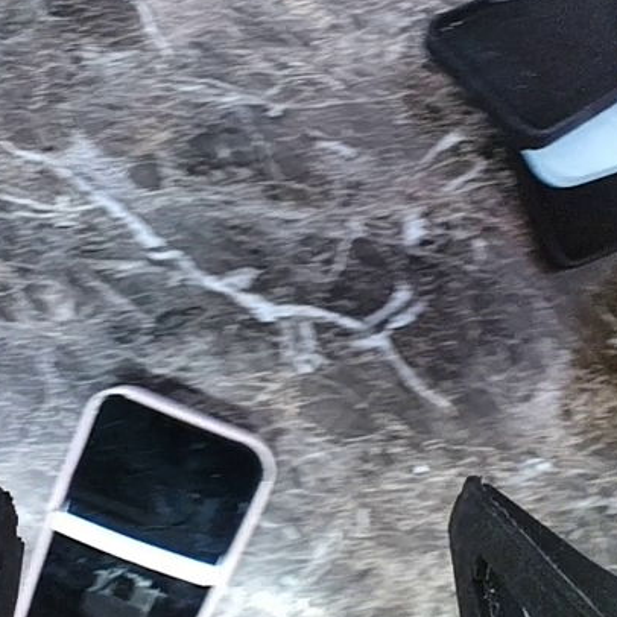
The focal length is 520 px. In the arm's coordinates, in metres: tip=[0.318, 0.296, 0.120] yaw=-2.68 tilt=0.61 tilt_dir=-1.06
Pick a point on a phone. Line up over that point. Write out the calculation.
Phone: at (163, 487)
Where the gripper would land: (247, 438)
Offset right in the image: about -0.032 m
Offset up in the image: about -0.020 m
Image right, in the arm's axes = (cos(yaw), sin(yaw)) = (cos(-2.68), sin(-2.68)) = (-0.895, -0.445)
Image up, in the arm's axes = (-sin(yaw), cos(yaw)) = (0.445, -0.895)
Move = offset right * image right + offset up * image up = -0.032 * (-0.895, -0.445) + (-0.020) * (0.445, -0.895) = (0.020, 0.032) m
Goal = tip + move = (0.318, 0.296) + (0.020, 0.032) = (0.338, 0.328) m
Length of the move = sqrt(0.020^2 + 0.032^2) = 0.038 m
Lined up before the move (within 0.02 m)? 0.038 >= 0.02, so no
